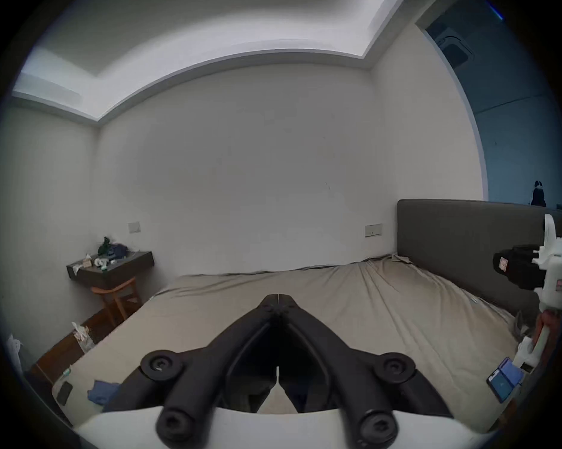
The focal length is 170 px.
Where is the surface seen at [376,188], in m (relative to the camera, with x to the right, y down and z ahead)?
(0.807, -0.300, 1.268)

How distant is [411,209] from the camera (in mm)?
1071

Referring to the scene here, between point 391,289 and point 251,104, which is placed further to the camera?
point 251,104

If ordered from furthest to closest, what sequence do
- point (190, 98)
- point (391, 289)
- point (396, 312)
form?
point (190, 98), point (391, 289), point (396, 312)

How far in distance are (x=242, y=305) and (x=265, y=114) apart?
4.506 feet

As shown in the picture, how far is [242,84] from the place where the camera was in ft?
3.69

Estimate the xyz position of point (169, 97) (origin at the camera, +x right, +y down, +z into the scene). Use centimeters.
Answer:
(-107.8, -123.2, 110.3)

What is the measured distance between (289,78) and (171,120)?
3.671 ft

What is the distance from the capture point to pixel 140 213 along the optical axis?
1247 mm

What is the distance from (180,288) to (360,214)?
4.993ft

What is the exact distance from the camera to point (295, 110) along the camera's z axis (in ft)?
3.85

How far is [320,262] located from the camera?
4.398ft

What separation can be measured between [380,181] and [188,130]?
169.9 cm

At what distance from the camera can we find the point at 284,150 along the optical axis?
121.7 centimetres

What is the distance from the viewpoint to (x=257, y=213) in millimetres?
1275

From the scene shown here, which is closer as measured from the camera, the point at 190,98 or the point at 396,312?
the point at 396,312

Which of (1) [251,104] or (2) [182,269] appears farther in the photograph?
(2) [182,269]

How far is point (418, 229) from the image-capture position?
101.1cm

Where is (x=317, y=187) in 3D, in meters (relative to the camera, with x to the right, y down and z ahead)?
(0.278, -0.284, 1.260)

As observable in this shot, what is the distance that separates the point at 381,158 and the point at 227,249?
1505 millimetres

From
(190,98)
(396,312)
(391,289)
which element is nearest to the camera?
(396,312)

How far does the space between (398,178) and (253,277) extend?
1505 mm

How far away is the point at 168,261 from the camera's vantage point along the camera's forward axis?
131.3 centimetres
